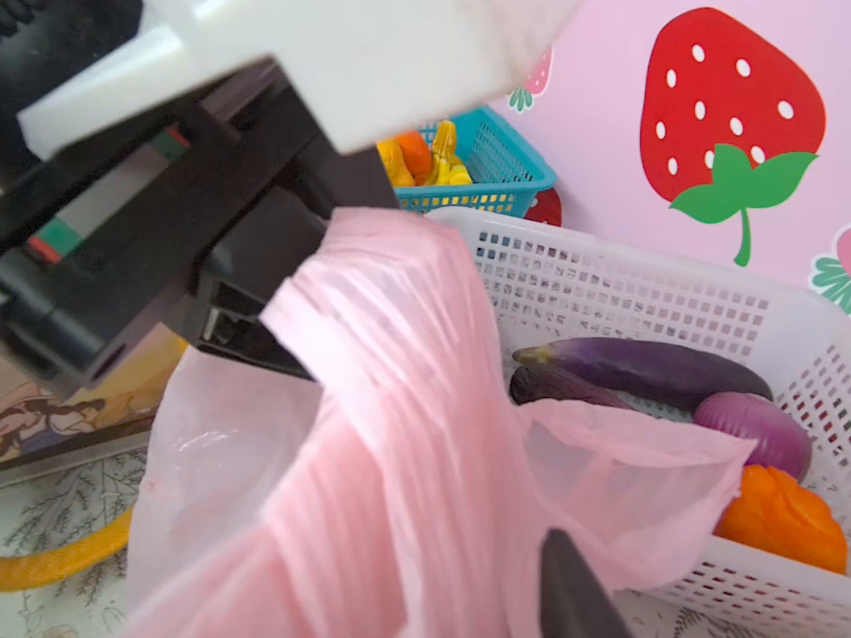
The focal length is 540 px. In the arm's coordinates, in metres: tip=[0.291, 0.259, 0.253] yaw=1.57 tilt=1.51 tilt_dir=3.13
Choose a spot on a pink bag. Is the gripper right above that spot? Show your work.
Pink bag: pixel (349, 629)
Going straight down, the gripper lands at: (434, 565)
Gap right in the picture ≈ -0.013 m
Gap up in the picture ≈ -0.018 m
Picture right, in the arm's axes = (cos(yaw), sin(yaw)) = (cos(1.57), sin(1.57)) = (0.001, 1.000)
Picture up, in the arm's axes = (-sin(yaw), cos(yaw)) = (-1.000, 0.001)
Move = gap right × picture right + gap up × picture up = -0.013 × (0.001, 1.000) + (-0.018) × (-1.000, 0.001) = (0.018, -0.013) m
New position = tip + move = (0.291, 0.259) + (0.018, -0.013) = (0.309, 0.246) m
Length of the move = √(0.018² + (-0.013)²) = 0.022 m
Lined up (within 0.02 m)? 0.022 ≥ 0.02, so no
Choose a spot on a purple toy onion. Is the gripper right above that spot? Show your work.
Purple toy onion: pixel (741, 415)
Going straight down, the gripper lands at: (434, 565)
Gap right in the picture ≈ 0.240 m
Gap up in the picture ≈ 0.216 m
Picture right, in the arm's axes = (cos(yaw), sin(yaw)) = (cos(1.57), sin(1.57)) = (0.001, 1.000)
Picture up, in the arm's axes = (-sin(yaw), cos(yaw)) = (-1.000, 0.001)
Move = gap right × picture right + gap up × picture up = 0.240 × (0.001, 1.000) + 0.216 × (-1.000, 0.001) = (-0.216, 0.240) m
New position = tip + move = (0.291, 0.259) + (-0.216, 0.240) = (0.075, 0.499) m
Length of the move = √((-0.216)² + 0.240²) = 0.323 m
Lined up (within 0.02 m)? 0.323 ≥ 0.02, so no
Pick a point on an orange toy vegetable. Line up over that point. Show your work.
Orange toy vegetable: pixel (779, 519)
Going straight down, the gripper lands at: (434, 565)
Gap right in the picture ≈ 0.230 m
Gap up in the picture ≈ 0.144 m
Picture right, in the arm's axes = (cos(yaw), sin(yaw)) = (cos(1.57), sin(1.57)) = (0.001, 1.000)
Picture up, in the arm's axes = (-sin(yaw), cos(yaw)) = (-1.000, 0.001)
Move = gap right × picture right + gap up × picture up = 0.230 × (0.001, 1.000) + 0.144 × (-1.000, 0.001) = (-0.144, 0.230) m
New position = tip + move = (0.291, 0.259) + (-0.144, 0.230) = (0.147, 0.489) m
Length of the move = √((-0.144)² + 0.230²) = 0.271 m
Lined up before the move (within 0.02 m)? 0.271 ≥ 0.02, so no
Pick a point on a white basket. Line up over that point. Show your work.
White basket: pixel (570, 283)
Going straight down, the gripper lands at: (434, 565)
Gap right in the picture ≈ 0.146 m
Gap up in the picture ≈ 0.352 m
Picture right, in the arm's axes = (cos(yaw), sin(yaw)) = (cos(1.57), sin(1.57)) = (0.001, 1.000)
Picture up, in the arm's axes = (-sin(yaw), cos(yaw)) = (-1.000, 0.001)
Move = gap right × picture right + gap up × picture up = 0.146 × (0.001, 1.000) + 0.352 × (-1.000, 0.001) = (-0.352, 0.146) m
New position = tip + move = (0.291, 0.259) + (-0.352, 0.146) = (-0.061, 0.405) m
Length of the move = √((-0.352)² + 0.146²) = 0.381 m
Lined up before the move (within 0.02 m)? 0.381 ≥ 0.02, so no
